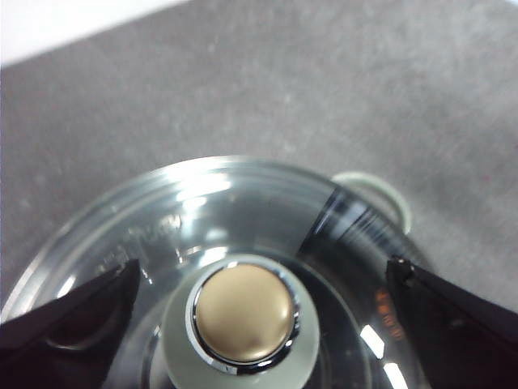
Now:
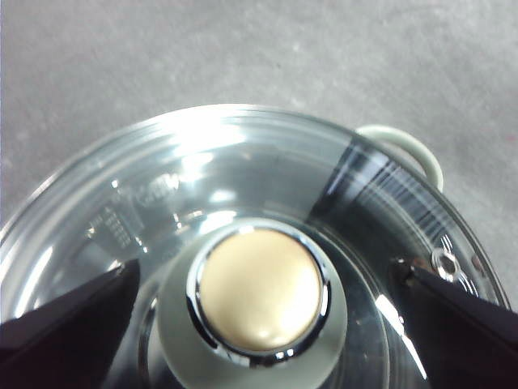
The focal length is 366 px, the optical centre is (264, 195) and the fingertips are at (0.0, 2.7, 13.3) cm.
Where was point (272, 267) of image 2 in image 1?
[253, 296]
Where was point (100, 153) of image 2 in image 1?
[115, 200]
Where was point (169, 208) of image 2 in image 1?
[172, 245]
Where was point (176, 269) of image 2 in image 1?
[177, 297]
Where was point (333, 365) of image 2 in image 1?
[307, 377]
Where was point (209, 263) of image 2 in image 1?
[203, 292]
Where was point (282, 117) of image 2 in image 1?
[269, 168]
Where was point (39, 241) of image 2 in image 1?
[62, 274]
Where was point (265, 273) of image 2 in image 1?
[248, 300]
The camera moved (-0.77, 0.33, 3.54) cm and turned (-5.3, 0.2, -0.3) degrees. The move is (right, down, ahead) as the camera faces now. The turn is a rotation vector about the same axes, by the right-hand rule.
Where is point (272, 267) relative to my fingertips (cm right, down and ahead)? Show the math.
Match in image 1: (253, 296)
Lens distortion: small
Corrected for the turn = (253, 296) rotated by (5.3, -0.2, 0.3) degrees = (252, 260)
Parallax in x = 252 - 272 = -20 px
Pixels from centre = 252 - 264 = -12 px
Depth = (focal length · move right - pixels from centre · move ahead) / parallax = (366 · (-0.77) - (-12) · 3.54) / (-20) = (-281.82 - (-42.48)) / (-20) = -239.34 / (-20) = 12.0 cm
Right of the camera = (x - centre x) · depth / focal length = (272 - 264) · 12.0 / 366 = 0.3 cm
Down from the camera = (y - centre y) · depth / focal length = (267 - 195) · 12.0 / 366 = 2.4 cm
Offset = (right, down, depth) - fingertips = (0.3, 2.4, 12.0) - (0.0, 2.7, 13.3) = (0.3, -0.3, -1.3) cm
Would closing now pinch that exact spot? yes
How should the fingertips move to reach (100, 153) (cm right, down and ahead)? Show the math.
Match in image 1: (115, 200)
Lens distortion: small
Corrected for the turn = (115, 200) rotated by (5.3, -0.2, 0.3) degrees = (113, 165)
Parallax in x = 113 - 100 = 13 px
Pixels from centre = 113 - 264 = -151 px
Depth = (focal length · move right - pixels from centre · move ahead) / parallax = (366 · (-0.77) - (-151) · 3.54) / 13 = (-281.82 - (-534.54)) / 13 = 252.72 / 13 = 19.4 cm
Right of the camera = (x - centre x) · depth / focal length = (100 - 264) · 19.4 / 366 = -8.7 cm
Down from the camera = (y - centre y) · depth / focal length = (153 - 195) · 19.4 / 366 = -2.2 cm
Offset = (right, down, depth) - fingertips = (-8.7, -2.2, 19.4) - (0.0, 2.7, 13.3) = (-8.7, -4.9, 6.1) cm
Would closing now pinch that exact spot? no
